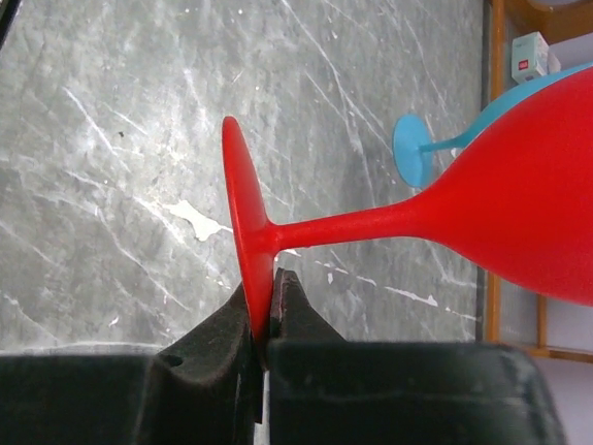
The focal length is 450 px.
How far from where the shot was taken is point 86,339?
0.227 meters

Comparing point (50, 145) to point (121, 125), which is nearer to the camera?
point (50, 145)

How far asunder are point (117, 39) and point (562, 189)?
23.5cm

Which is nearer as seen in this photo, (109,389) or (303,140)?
(109,389)

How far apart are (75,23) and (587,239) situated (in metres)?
0.249

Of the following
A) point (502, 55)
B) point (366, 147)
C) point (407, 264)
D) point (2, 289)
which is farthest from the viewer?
point (502, 55)

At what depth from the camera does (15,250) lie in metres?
0.208

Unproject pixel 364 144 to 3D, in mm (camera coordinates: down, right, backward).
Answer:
(-71, 61, -405)

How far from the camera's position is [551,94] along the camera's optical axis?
12.8 centimetres

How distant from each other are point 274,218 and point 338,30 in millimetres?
184

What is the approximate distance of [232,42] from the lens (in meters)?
0.305

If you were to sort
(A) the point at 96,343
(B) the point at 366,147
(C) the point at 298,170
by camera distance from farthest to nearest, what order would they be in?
(B) the point at 366,147, (C) the point at 298,170, (A) the point at 96,343

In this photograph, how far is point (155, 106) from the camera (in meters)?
0.262

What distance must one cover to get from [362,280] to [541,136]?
281mm

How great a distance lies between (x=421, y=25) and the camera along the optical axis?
0.489 metres

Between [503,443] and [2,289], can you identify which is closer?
[503,443]

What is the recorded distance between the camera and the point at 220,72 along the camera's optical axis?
0.975 feet

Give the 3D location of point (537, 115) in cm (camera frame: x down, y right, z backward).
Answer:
(-3.0, 6.7, -12.4)

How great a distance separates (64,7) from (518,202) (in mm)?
236

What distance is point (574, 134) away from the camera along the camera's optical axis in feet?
0.380

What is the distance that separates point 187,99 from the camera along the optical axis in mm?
278

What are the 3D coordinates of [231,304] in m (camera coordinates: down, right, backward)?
(0.021, -0.016, -0.113)

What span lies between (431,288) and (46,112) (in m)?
0.387
